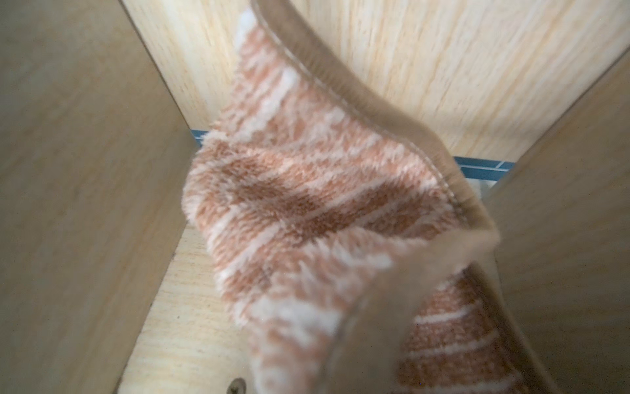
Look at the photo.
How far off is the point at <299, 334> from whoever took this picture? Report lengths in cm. 5.5
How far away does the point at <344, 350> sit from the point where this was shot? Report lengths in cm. 7.3
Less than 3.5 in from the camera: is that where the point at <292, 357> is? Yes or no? Yes.
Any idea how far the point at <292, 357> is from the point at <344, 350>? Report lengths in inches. 0.9
